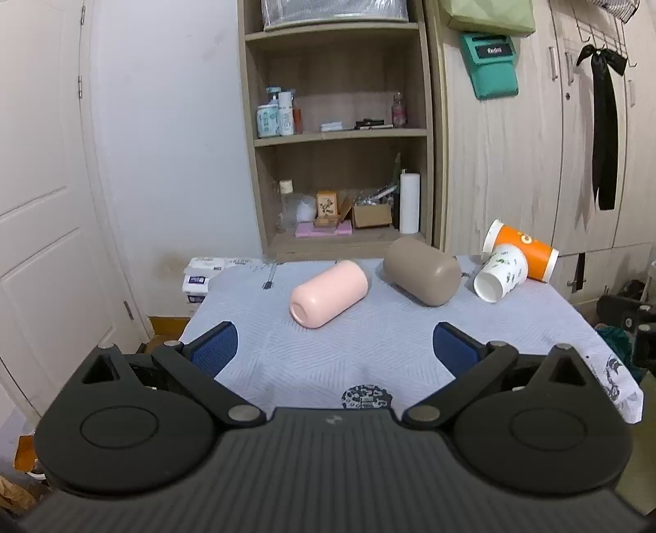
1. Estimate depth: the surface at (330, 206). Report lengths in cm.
101.8
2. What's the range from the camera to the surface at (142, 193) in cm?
116.8
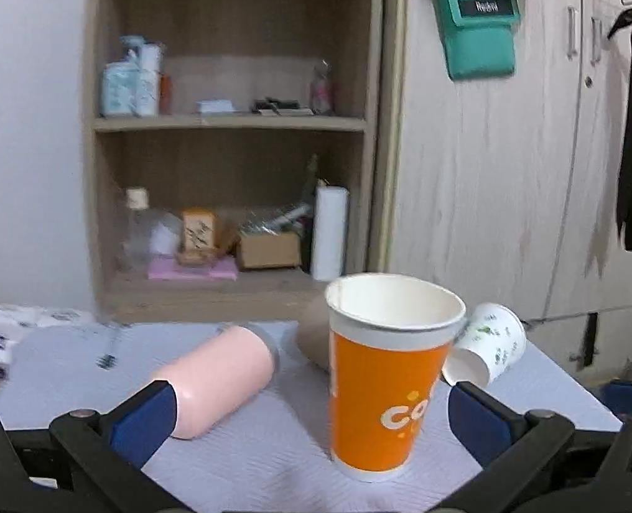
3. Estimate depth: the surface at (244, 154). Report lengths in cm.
101.6
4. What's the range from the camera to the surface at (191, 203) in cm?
102.3
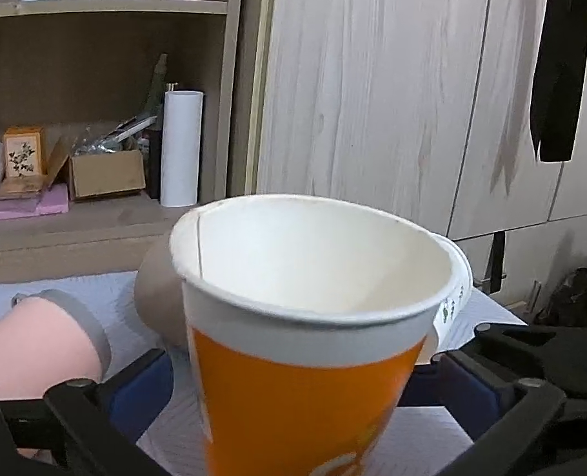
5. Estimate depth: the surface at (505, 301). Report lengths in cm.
107.8
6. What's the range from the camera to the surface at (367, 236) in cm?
17.2
